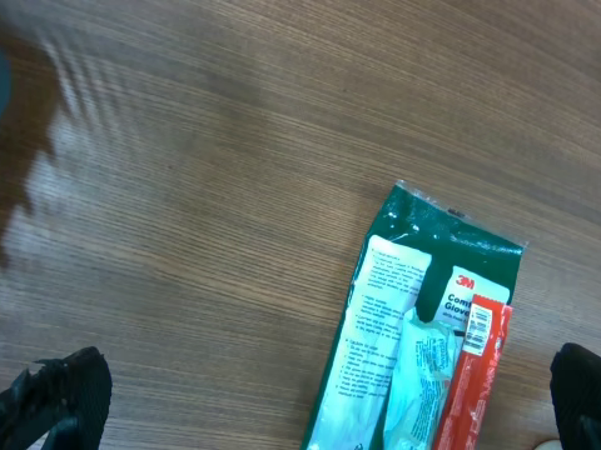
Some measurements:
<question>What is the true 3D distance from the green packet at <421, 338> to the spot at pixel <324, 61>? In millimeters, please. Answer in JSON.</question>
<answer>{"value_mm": 218}</answer>
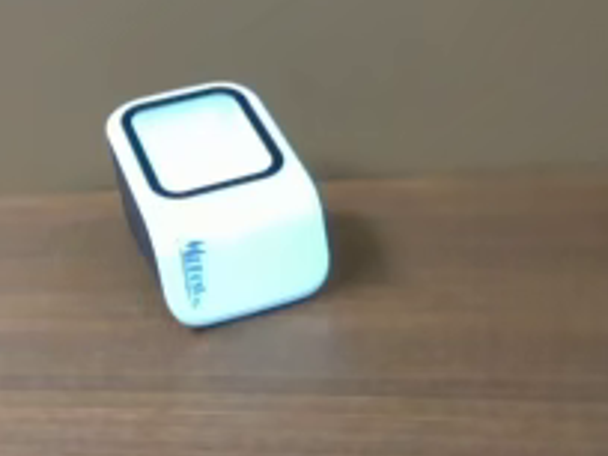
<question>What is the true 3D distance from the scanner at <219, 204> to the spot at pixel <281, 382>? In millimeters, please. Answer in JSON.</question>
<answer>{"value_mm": 97}</answer>
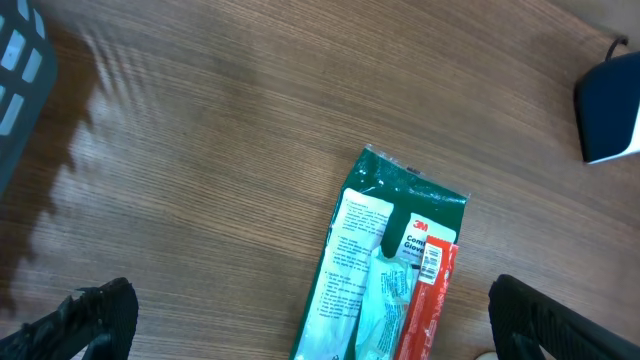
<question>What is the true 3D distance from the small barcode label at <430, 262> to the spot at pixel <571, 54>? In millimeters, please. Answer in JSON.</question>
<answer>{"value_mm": 348}</answer>
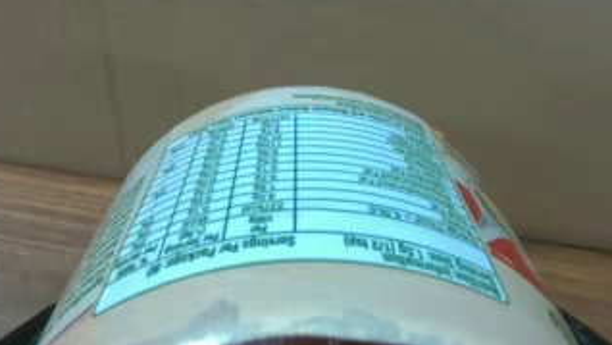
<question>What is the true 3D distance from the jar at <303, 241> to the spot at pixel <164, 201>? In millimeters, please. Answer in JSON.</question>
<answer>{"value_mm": 23}</answer>
